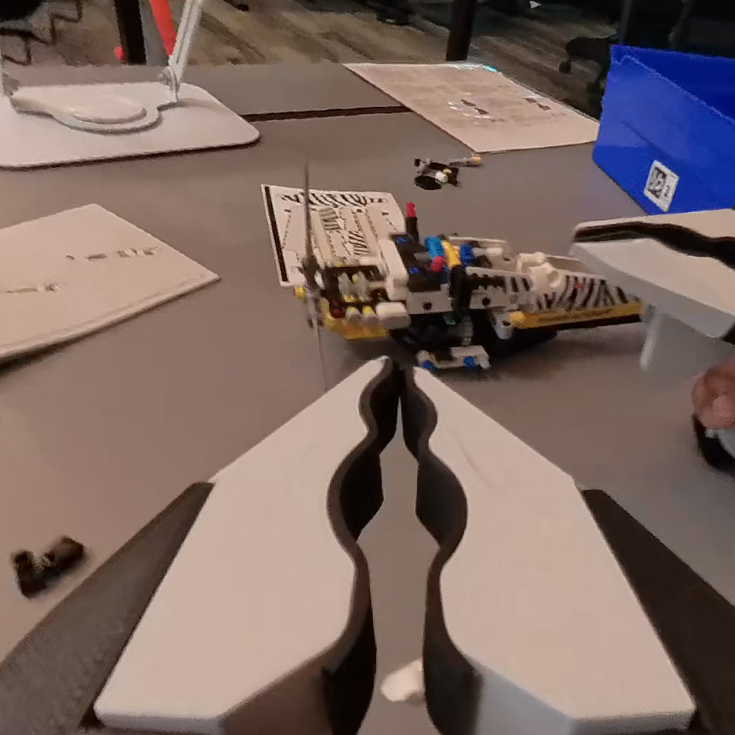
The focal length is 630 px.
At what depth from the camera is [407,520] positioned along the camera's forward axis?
27.0 cm

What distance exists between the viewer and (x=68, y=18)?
11.511 ft

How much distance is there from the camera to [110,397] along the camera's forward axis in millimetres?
315

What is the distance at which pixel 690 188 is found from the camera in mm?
509

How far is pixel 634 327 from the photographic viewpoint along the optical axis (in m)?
0.416

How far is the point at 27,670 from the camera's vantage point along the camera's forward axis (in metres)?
0.068

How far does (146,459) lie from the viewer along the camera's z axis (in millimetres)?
285

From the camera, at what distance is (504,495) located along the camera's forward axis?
91 mm

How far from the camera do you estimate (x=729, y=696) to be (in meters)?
0.061

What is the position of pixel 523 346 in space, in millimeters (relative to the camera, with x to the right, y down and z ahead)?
(95, -9, 375)
